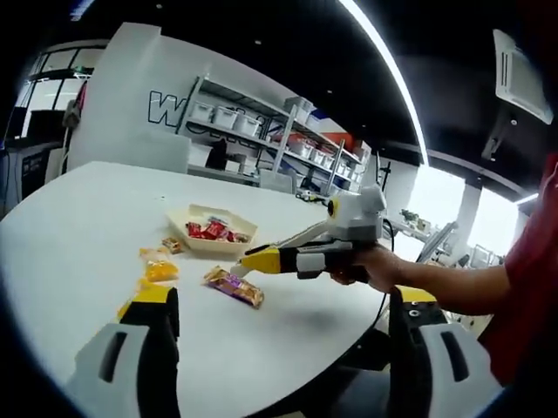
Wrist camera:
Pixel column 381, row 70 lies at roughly 73.4 in from the camera.
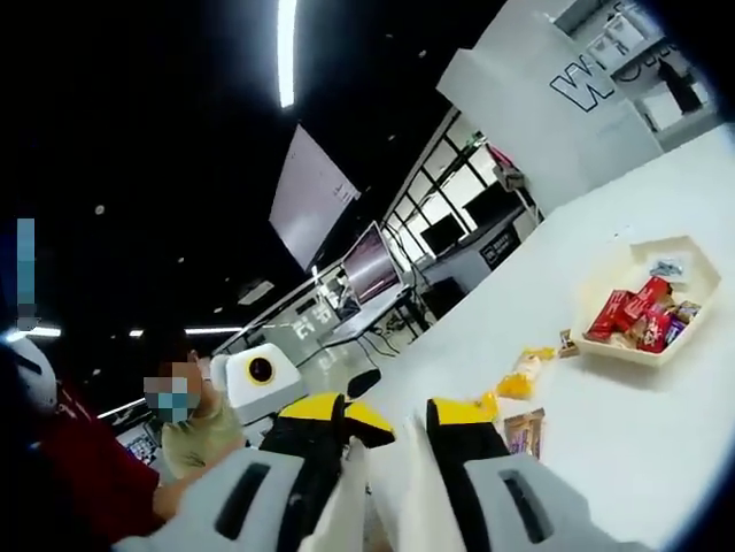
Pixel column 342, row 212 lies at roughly 28.7 in from the camera.
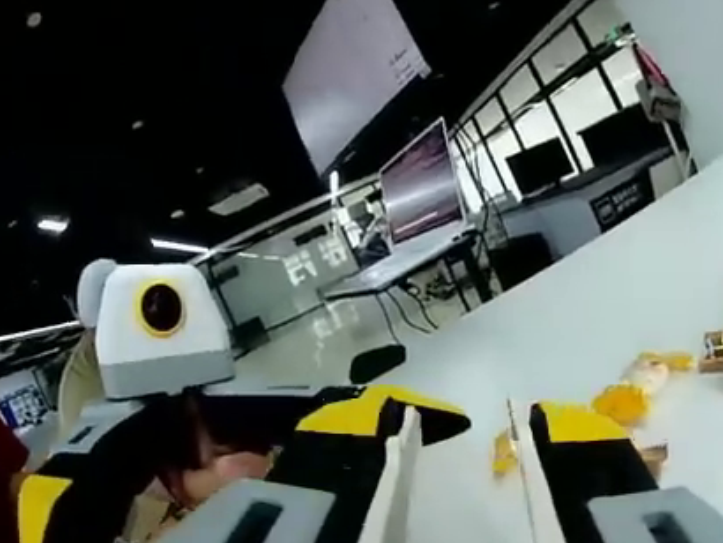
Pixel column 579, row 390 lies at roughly 10.3 in from the camera.
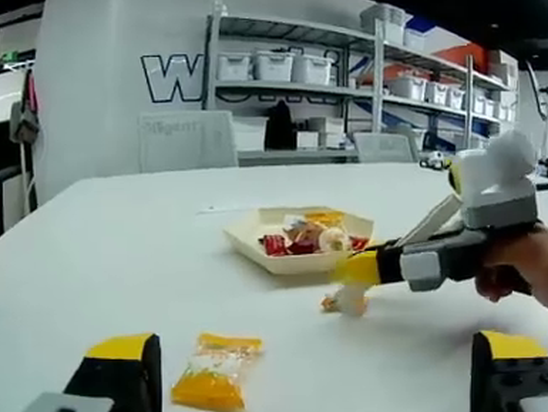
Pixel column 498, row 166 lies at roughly 7.0 in from the camera.
